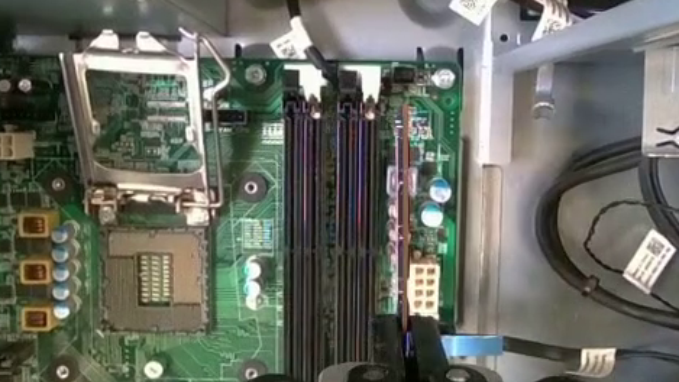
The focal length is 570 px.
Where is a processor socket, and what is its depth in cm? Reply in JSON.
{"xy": [157, 278], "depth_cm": 22.3}
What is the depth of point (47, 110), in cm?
21.8
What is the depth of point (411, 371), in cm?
13.2
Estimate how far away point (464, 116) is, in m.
0.23
